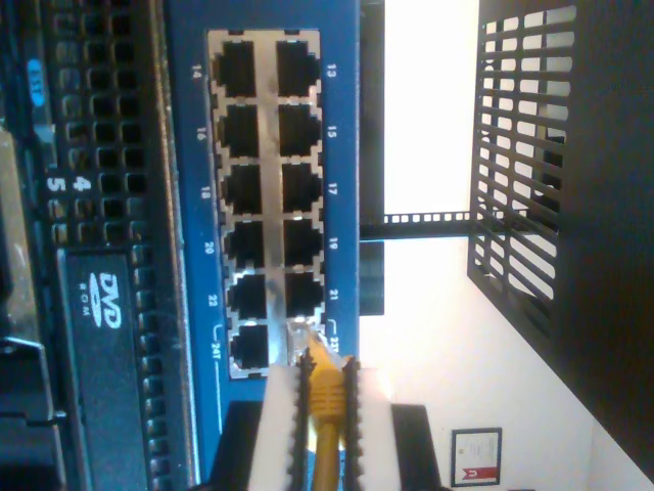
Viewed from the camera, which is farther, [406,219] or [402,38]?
[402,38]

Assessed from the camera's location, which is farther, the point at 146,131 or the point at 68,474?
the point at 68,474

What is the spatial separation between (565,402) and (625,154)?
310.3 centimetres

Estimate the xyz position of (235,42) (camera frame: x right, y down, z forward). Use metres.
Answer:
(-0.022, -0.045, 0.140)

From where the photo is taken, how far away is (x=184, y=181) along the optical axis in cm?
14.7

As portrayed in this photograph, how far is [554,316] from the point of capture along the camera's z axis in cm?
40.7

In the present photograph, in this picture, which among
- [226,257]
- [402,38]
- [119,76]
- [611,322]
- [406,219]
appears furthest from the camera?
[402,38]

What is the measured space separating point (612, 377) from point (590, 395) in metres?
0.03

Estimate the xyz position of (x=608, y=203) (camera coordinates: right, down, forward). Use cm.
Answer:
(14.5, -2.1, 33.3)

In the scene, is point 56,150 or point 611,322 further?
point 611,322

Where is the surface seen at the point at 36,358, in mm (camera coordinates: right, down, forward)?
(-69, 27, 145)

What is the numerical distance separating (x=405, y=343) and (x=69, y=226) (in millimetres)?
2906

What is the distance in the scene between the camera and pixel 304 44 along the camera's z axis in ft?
0.47

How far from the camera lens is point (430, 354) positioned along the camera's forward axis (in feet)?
9.84

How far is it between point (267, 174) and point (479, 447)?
3.66 m

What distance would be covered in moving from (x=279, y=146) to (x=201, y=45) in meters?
0.03

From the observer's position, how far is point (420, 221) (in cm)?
89.9

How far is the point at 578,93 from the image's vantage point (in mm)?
359

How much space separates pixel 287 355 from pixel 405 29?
2.08m

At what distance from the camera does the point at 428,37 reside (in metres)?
2.08

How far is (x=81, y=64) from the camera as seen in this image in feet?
0.42

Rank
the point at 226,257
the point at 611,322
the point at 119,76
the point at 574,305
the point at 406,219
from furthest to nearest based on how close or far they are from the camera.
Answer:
the point at 406,219 > the point at 574,305 > the point at 611,322 > the point at 226,257 > the point at 119,76

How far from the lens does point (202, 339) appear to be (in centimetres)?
15.9
